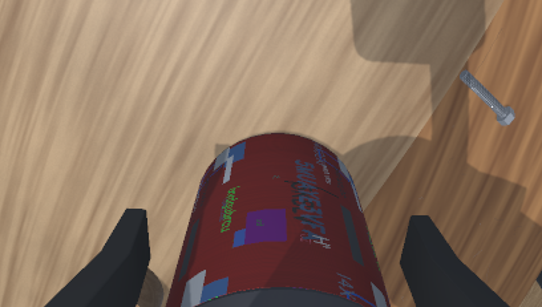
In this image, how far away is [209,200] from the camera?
175 mm

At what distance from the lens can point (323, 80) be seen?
0.666 feet

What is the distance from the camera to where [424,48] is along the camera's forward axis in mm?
197

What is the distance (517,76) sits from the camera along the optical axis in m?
0.203

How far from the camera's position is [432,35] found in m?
0.194

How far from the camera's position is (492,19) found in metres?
0.191

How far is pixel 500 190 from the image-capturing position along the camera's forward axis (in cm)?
22.6

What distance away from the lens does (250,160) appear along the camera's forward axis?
0.612ft
